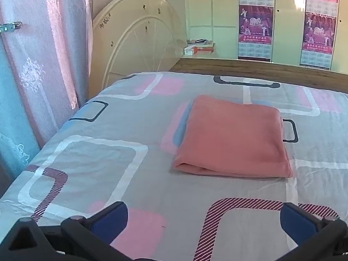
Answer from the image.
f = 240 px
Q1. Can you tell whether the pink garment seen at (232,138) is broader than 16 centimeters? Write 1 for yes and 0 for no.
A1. 1

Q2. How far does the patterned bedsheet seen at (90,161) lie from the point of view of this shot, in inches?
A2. 21.1

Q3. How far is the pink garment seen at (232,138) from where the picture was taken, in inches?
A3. 21.9

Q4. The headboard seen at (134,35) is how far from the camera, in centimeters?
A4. 135.7

